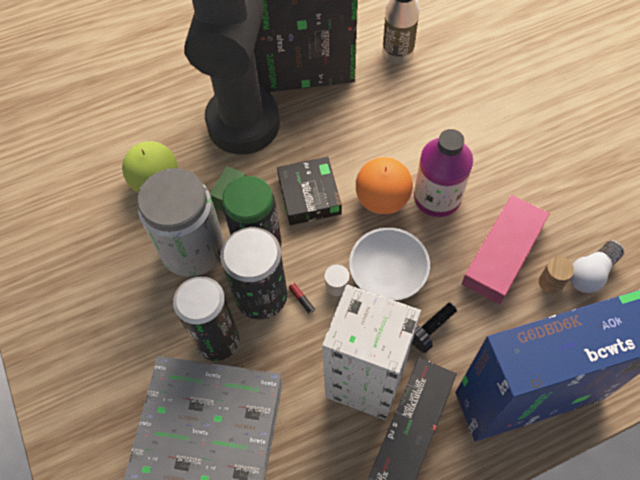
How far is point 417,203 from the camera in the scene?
0.905 metres

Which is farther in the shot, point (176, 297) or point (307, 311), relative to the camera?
point (307, 311)

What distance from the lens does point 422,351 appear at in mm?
810

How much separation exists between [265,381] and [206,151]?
35.1 centimetres

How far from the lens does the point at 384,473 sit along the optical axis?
0.722 meters

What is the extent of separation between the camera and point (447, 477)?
2.474 ft

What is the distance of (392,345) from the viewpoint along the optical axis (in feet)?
2.072

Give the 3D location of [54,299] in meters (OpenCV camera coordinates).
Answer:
(-0.332, 0.074, 0.862)

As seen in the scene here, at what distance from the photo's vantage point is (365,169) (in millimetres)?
870

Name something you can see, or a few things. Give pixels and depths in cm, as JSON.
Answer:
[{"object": "box", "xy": [551, 366], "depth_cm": 61.0}, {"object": "bolt", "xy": [431, 327], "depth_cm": 80.8}]

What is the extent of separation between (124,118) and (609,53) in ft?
2.358

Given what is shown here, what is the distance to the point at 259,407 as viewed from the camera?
761 mm

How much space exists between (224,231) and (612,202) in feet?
1.677

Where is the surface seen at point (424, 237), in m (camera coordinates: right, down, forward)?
(0.135, -0.003, 0.890)

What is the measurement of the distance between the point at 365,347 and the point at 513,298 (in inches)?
11.58

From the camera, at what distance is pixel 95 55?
1.046m

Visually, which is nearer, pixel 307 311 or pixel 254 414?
pixel 254 414

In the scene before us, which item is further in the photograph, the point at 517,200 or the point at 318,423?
the point at 517,200
